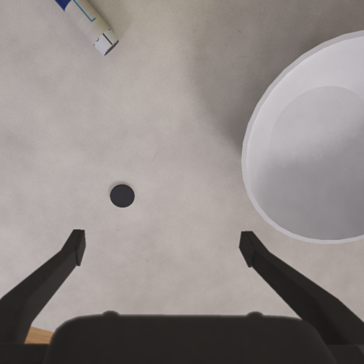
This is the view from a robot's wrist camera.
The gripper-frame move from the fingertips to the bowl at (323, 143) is 12 cm right, 2 cm up and 9 cm forward.
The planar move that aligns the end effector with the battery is 4 cm left and 9 cm up.
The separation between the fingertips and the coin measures 10 cm.
